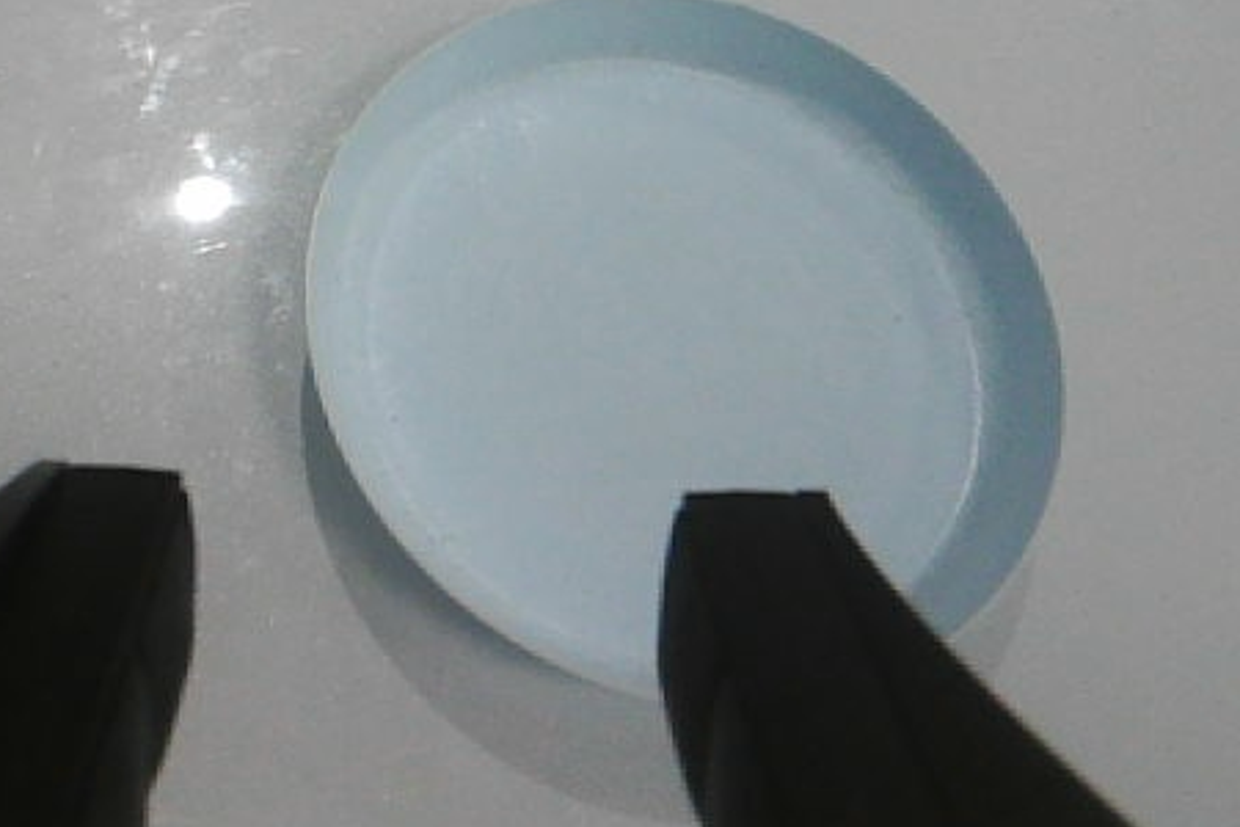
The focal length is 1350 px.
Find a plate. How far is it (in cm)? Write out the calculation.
Location: (648, 249)
Edge pixels: (324, 406), (1033, 255)
Span in the image = √((1033 − 324)² + (406 − 255)²) = 725 px
Real span ≈ 18.4 cm
Depth = focal length × real span ÷ span in the image = 1350 × 18.4 ÷ 725 = 34.3 cm
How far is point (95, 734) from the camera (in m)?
0.085
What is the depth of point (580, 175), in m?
0.358
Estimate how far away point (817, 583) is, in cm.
9.9
